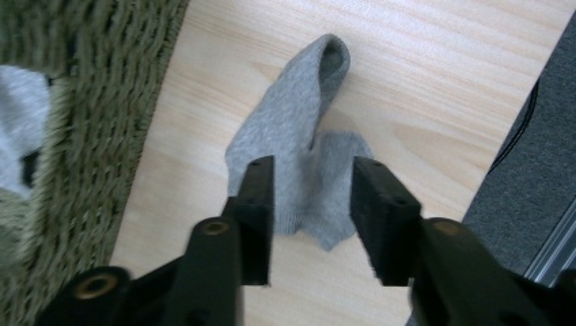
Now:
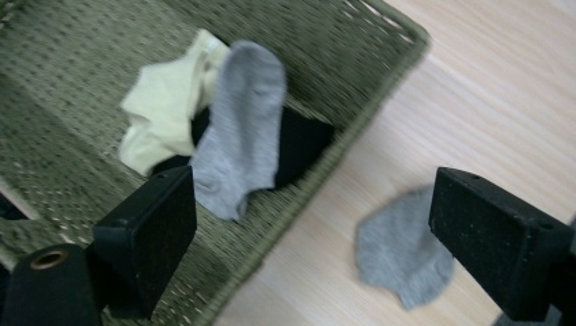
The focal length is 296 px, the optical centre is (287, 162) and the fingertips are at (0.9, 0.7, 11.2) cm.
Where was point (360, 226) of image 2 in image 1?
[228, 152]
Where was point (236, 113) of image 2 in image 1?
out of view
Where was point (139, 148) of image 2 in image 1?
out of view
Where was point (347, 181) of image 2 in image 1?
[193, 90]
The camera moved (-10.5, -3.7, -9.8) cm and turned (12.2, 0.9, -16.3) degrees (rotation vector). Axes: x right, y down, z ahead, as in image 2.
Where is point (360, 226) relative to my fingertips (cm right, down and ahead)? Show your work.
Same point in image 1: (228, 152)
Lens distortion: small
Without the rotation = (228, 152) rotated by (-12.2, -0.9, 16.3) degrees = (219, 198)
Shift in x = 219 - 360 = -141 px
Pixels from centre = 219 - 287 = -68 px
Depth = (focal length × move right - pixels from centre × move ahead) / shift = (296 × (-10.5) - (-68) × (-9.8)) / (-141) = (-3108 - 666.4) / (-141) = -3774.4 / (-141) = 26.8 cm
Right of the camera = (x - centre x) × depth / focal length = (360 - 287) × 26.8 / 296 = 6.6 cm
Down from the camera = (y - centre y) × depth / focal length = (226 - 162) × 26.8 / 296 = 5.8 cm
Offset = (right, down, depth) - fingertips = (6.6, 5.8, 26.8) - (0.9, 0.7, 11.2) = (5.7, 5.1, 15.6) cm
Would the fingertips close on that exact spot? no
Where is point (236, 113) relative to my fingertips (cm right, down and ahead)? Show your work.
Same point in image 1: out of view, so can't triangulate
Depth by eye ≈ 22.5 cm
Right of the camera = (x - centre x) × depth / focal length = (236 - 287) × 22.5 / 296 = -3.9 cm
Down from the camera = (y - centre y) × depth / focal length = (113 - 162) × 22.5 / 296 = -3.7 cm
Offset = (right, down, depth) - fingertips = (-3.9, -3.7, 22.5) - (0.9, 0.7, 11.2) = (-4.8, -4.4, 11.3) cm
Would the fingertips close on that exact spot? no
